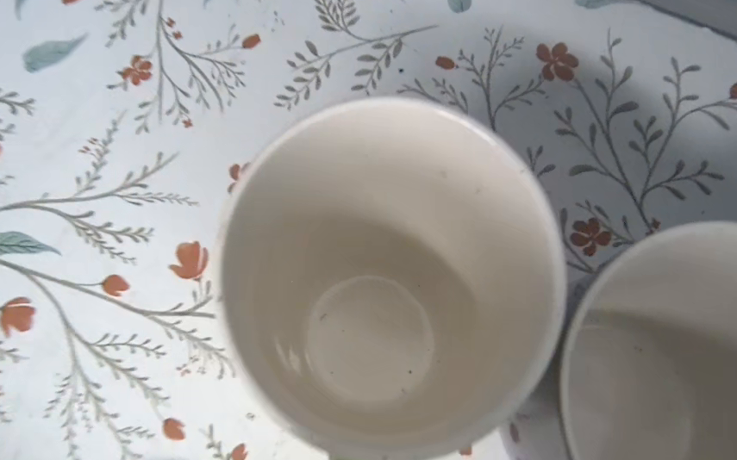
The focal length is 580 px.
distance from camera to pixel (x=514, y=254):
15.4 cm
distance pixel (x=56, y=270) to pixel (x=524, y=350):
19.5 cm
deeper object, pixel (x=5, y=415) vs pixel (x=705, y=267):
pixel (x=5, y=415)
